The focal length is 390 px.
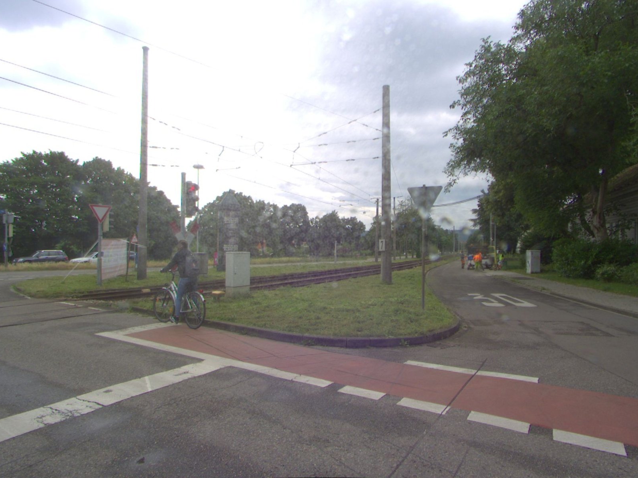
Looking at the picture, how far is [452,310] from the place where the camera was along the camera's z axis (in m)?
10.4

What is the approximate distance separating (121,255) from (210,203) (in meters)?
61.3

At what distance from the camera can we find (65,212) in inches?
1949

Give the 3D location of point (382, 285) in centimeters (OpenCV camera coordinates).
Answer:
(288, 199, 1756)

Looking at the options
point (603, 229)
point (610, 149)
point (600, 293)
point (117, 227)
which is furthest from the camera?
point (117, 227)

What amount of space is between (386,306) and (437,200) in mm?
2897

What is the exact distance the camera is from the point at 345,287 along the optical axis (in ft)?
52.2

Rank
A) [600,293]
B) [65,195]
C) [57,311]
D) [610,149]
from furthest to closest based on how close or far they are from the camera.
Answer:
[65,195] → [610,149] → [600,293] → [57,311]

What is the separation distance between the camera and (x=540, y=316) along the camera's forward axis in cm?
1000

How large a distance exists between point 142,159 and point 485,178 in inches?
772

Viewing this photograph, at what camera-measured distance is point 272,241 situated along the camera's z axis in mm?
78998

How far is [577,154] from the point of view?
19.3 metres

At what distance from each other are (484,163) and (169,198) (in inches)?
2047

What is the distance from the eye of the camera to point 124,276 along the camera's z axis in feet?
63.6

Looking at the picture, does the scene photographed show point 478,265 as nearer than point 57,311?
No

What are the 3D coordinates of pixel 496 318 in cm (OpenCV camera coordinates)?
(440, 191, 962)

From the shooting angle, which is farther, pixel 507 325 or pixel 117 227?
pixel 117 227

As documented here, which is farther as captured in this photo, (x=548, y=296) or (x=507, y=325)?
(x=548, y=296)

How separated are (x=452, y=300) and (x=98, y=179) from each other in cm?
5389

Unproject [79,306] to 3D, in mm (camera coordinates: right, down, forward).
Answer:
(-6629, 1788, 10834)

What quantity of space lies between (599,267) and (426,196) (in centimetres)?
1529

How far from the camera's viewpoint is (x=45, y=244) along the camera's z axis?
5147 cm

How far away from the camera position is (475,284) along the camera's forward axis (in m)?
20.3
